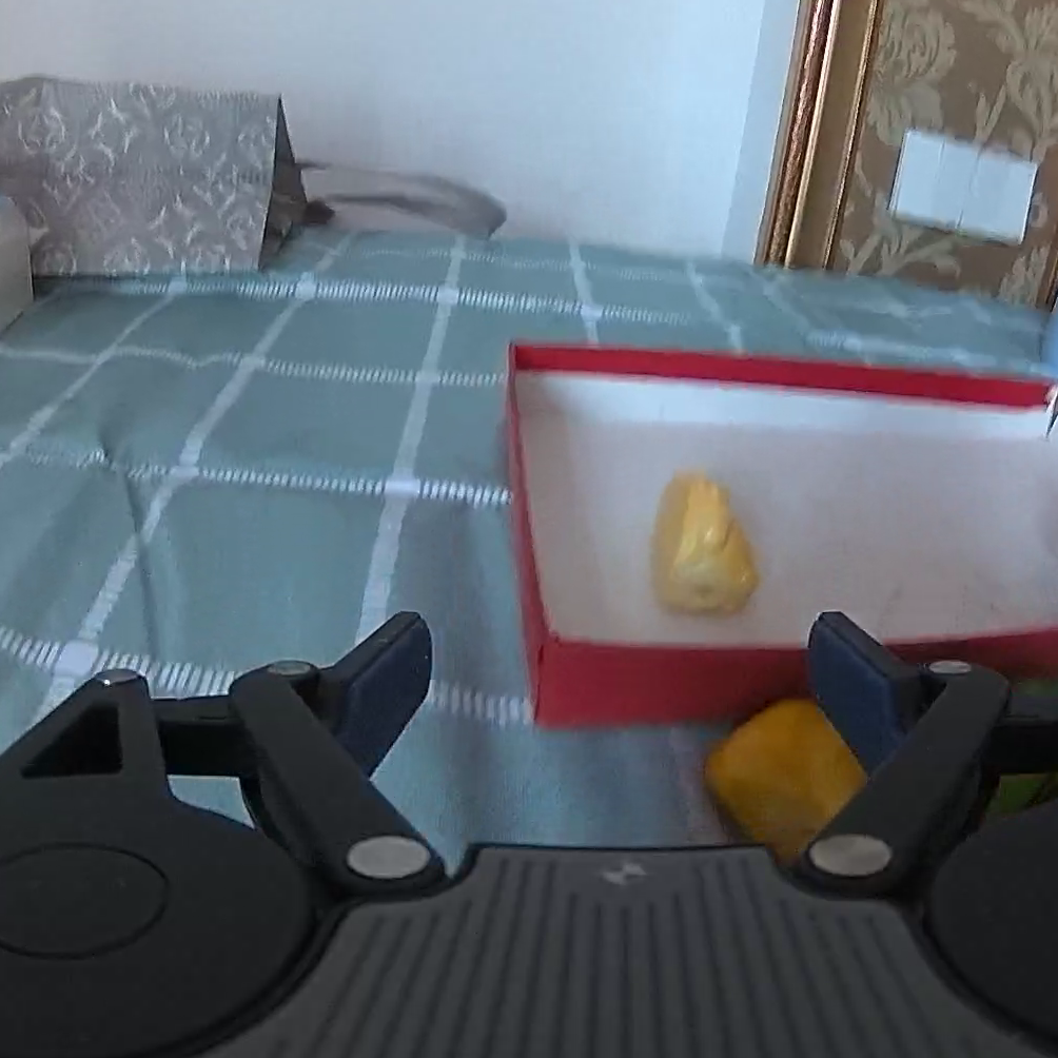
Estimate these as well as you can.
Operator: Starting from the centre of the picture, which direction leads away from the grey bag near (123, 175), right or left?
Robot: right
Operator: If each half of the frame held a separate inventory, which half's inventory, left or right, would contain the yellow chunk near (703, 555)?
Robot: right
